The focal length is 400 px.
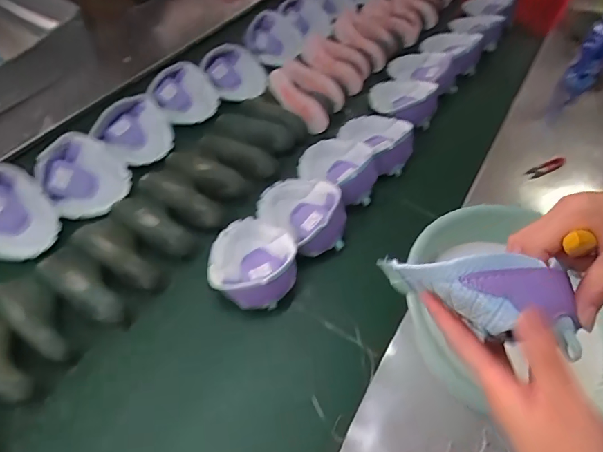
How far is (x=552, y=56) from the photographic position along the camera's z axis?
1.113 m

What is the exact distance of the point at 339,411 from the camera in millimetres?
559

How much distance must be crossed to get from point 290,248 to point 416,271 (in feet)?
1.277

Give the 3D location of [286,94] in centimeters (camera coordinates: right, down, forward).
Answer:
(-3.2, -28.1, 86.2)

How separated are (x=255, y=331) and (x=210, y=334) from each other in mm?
69

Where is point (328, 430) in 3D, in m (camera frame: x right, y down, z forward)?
(0.036, 0.278, 0.547)

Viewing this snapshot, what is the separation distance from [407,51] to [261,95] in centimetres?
39.9

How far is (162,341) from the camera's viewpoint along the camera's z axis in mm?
606

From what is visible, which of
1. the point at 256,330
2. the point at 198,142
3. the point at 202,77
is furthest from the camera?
the point at 202,77

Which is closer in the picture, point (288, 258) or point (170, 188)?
point (288, 258)

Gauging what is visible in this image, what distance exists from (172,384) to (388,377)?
12.27 inches

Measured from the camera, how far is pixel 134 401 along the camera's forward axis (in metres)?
0.564

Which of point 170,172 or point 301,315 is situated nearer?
point 301,315

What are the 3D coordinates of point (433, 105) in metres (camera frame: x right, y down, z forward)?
(0.299, -0.274, 0.918)

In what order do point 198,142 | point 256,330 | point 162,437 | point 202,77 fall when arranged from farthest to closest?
point 202,77 → point 198,142 → point 256,330 → point 162,437

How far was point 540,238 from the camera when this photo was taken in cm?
30.4

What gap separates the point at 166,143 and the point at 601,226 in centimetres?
72.8

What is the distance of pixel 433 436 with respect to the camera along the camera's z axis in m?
0.526

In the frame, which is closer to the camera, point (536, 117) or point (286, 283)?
point (286, 283)

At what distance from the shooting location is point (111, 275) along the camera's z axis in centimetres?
66.5

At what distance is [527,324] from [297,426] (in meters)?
0.407

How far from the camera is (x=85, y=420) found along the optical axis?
53.8 centimetres

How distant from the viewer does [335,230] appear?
0.694 metres
